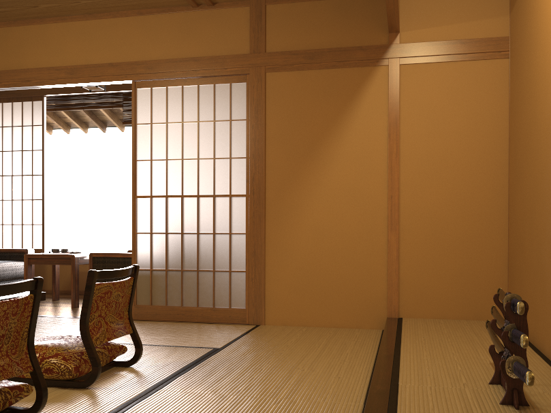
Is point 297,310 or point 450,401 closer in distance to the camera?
point 450,401

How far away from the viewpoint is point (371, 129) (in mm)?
4488

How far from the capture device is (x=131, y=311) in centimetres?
316

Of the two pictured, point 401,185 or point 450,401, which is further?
point 401,185

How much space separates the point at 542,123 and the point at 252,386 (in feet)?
6.66

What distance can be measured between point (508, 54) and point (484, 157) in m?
0.73

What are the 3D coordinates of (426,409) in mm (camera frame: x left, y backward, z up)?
(-535, -2123, -722)

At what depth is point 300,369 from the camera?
123 inches

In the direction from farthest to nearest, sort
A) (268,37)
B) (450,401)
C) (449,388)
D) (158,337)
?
(268,37), (158,337), (449,388), (450,401)

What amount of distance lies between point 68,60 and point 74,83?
200 millimetres

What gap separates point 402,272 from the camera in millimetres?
4397

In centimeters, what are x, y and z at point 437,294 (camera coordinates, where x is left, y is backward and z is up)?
(-117, -434, -63)

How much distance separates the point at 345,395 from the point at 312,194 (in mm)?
2143

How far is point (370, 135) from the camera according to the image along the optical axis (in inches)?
177

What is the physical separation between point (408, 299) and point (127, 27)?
10.1ft

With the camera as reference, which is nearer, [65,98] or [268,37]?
[268,37]

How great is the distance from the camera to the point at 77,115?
27.7ft

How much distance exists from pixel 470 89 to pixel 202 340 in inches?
101

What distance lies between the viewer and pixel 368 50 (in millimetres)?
4500

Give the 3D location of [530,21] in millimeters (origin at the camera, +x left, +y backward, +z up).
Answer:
(-1480, -3593, 1074)

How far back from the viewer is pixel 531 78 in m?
3.53

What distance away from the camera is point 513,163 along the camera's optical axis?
4105mm

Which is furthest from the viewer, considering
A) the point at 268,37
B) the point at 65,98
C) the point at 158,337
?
the point at 65,98
